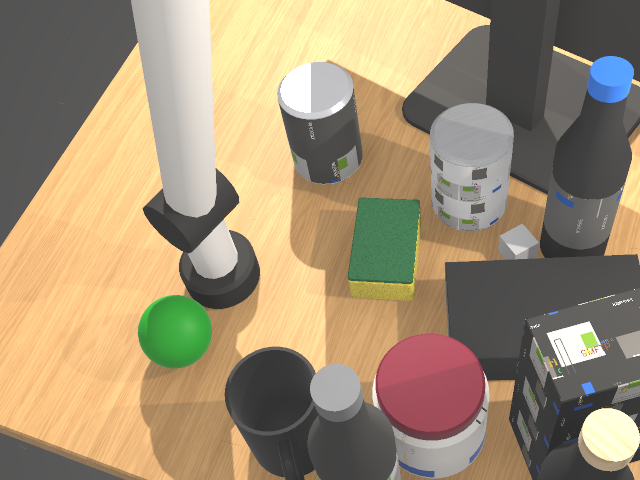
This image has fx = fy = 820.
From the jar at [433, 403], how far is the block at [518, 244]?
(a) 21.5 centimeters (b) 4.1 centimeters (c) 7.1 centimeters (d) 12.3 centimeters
a
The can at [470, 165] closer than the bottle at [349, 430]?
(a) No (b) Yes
a
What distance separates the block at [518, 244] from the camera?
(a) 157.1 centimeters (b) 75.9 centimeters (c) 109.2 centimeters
b
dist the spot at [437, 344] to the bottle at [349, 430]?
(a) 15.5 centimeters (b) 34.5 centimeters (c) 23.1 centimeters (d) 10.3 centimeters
a
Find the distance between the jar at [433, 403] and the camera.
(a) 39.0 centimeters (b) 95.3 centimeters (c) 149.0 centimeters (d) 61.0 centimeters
d
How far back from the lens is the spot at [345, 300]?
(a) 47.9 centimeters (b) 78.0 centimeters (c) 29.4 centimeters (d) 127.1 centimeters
b
